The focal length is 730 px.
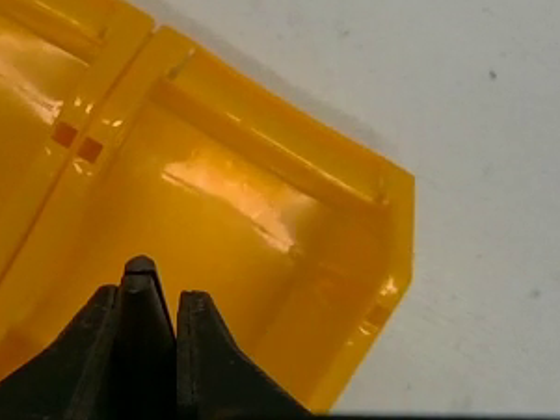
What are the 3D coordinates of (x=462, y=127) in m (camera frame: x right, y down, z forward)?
(0.079, -0.036, 0.334)

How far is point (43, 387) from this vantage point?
89 millimetres

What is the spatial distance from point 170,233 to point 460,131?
0.446 feet

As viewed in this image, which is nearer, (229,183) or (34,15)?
(34,15)

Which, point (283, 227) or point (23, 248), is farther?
point (283, 227)

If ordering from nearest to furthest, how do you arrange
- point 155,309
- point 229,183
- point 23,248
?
1. point 155,309
2. point 23,248
3. point 229,183

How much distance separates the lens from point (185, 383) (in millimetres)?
94

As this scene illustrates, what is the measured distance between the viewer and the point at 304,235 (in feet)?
1.04

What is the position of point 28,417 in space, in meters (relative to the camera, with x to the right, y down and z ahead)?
(-0.028, 0.024, 0.079)

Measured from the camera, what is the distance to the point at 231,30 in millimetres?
313

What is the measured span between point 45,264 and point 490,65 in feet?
0.70

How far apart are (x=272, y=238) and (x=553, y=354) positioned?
14.2cm

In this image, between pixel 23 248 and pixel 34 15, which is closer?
pixel 23 248

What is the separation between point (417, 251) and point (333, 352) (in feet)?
0.30

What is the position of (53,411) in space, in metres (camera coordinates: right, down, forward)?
(-0.026, 0.023, 0.081)

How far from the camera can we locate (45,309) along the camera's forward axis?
0.974 feet

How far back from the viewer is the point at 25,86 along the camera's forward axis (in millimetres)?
294

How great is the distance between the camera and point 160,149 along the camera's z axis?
307 mm

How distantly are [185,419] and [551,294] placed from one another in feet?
0.97

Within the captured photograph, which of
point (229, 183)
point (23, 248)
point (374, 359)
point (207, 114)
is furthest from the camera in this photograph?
point (374, 359)

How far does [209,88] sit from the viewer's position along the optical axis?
27.5 cm

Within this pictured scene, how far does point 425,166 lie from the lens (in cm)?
33.2

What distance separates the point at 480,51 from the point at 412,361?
0.462 ft
